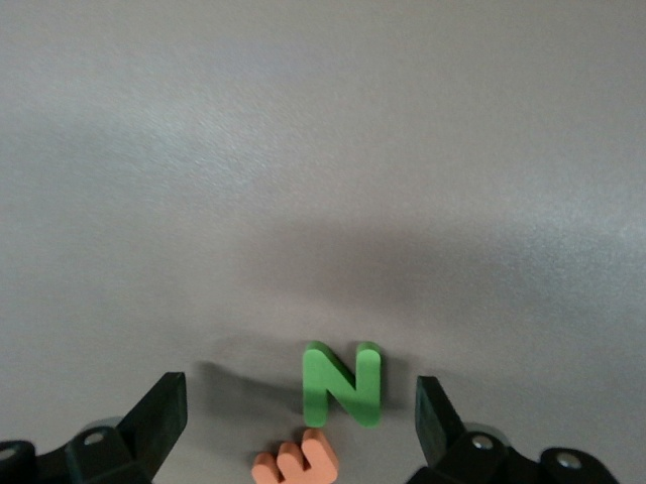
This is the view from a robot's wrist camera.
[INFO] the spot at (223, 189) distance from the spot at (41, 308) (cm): 9.2
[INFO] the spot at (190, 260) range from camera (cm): 15.5
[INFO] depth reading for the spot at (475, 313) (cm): 15.2
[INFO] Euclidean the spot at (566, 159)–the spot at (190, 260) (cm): 14.9
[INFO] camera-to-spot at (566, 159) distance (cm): 14.4
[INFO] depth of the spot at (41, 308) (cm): 16.1
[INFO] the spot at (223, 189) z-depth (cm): 15.2
